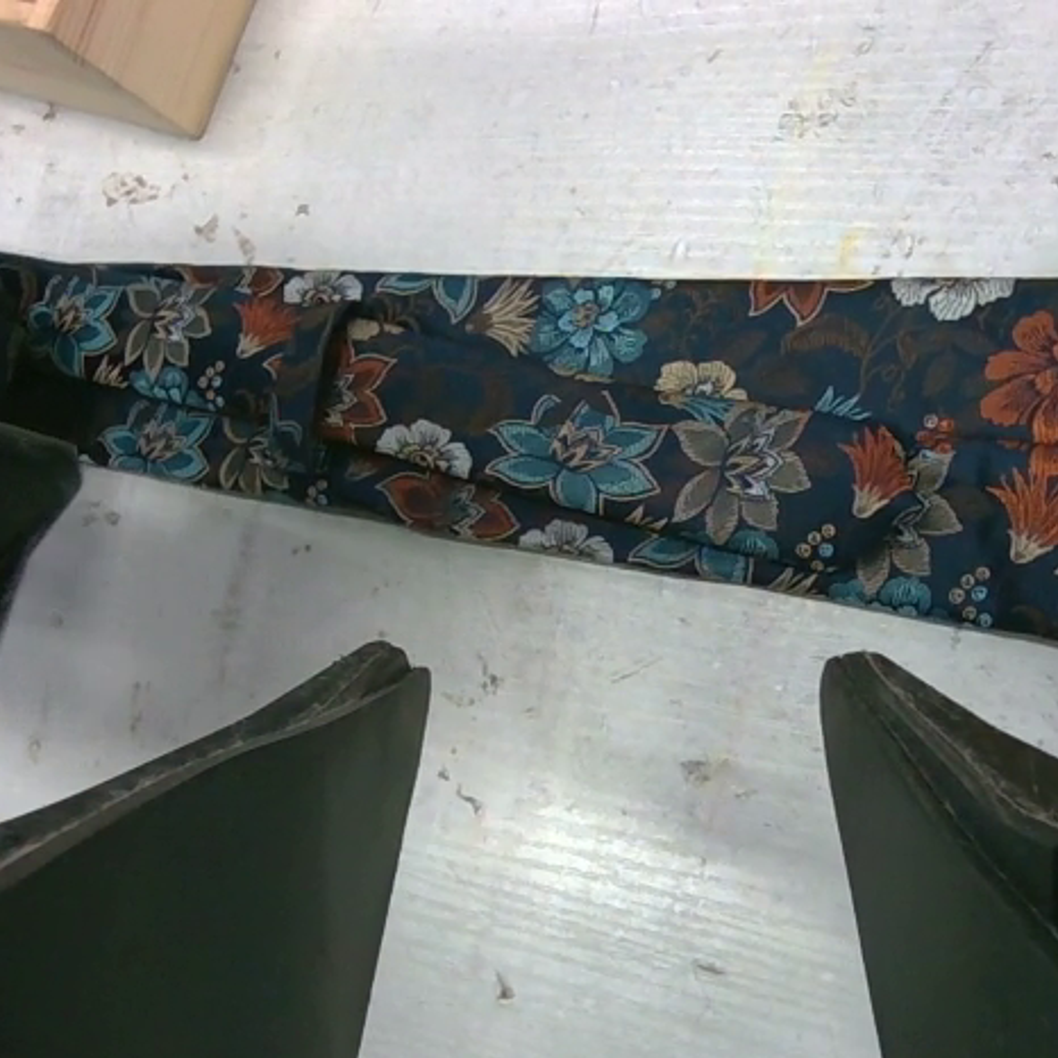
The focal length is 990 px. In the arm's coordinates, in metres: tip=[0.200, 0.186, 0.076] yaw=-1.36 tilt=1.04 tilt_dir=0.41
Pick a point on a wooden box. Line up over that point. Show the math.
Wooden box: pixel (126, 57)
Going straight down, the gripper lands at: (731, 667)
Offset right in the image ~ -0.156 m
Offset up in the image ~ 0.162 m
Image right, in the arm's axes = (cos(yaw), sin(yaw)) = (cos(-1.36), sin(-1.36)) = (0.209, -0.978)
Image up, in the arm's axes = (-sin(yaw), cos(yaw)) = (0.978, 0.209)
Move = offset right * image right + offset up * image up = -0.156 * (0.209, -0.978) + 0.162 * (0.978, 0.209) = (0.126, 0.186) m
Target = tip + move = (0.200, 0.186) + (0.126, 0.186) = (0.326, 0.372) m
Length of the move = sqrt(0.126**2 + 0.186**2) = 0.225 m
Lined up to begin with (within 0.02 m)? 0.225 >= 0.02, so no
